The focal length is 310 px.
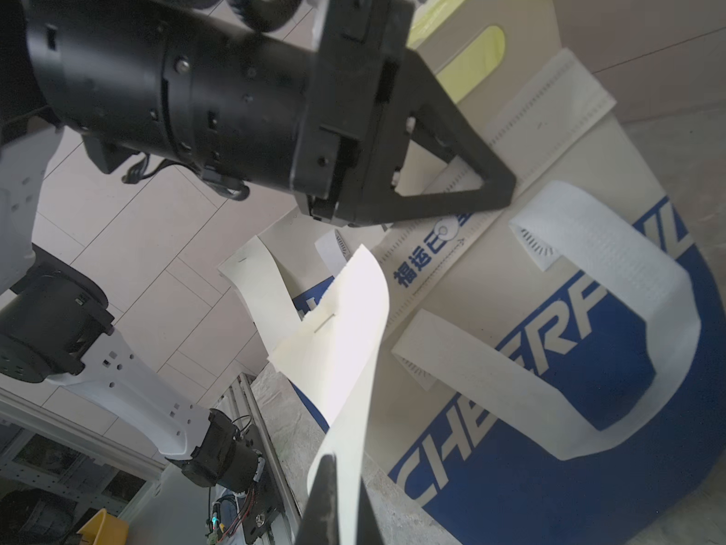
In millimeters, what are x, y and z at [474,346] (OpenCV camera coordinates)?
(57, 37, 166)

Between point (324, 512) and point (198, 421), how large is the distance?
17.08 inches

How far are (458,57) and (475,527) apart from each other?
32.1 centimetres

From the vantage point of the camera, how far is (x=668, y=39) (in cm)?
43.5

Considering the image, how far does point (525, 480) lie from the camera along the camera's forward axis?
18.4cm

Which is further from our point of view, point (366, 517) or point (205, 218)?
point (205, 218)

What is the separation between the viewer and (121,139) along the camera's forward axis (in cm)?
13.5

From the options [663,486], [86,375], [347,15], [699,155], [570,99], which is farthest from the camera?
[699,155]

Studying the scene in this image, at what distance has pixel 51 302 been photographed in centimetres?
26.9

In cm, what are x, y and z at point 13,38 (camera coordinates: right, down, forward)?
(-14.2, -8.9, 11.8)

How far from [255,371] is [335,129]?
0.803 m

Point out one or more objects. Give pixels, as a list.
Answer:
- receipt (348, 341)

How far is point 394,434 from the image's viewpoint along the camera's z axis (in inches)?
6.45

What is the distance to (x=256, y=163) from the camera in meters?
0.137

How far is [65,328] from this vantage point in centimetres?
27.3

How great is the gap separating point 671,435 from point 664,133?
0.426m

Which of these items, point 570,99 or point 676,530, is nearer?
point 570,99

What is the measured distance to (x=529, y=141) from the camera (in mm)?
167
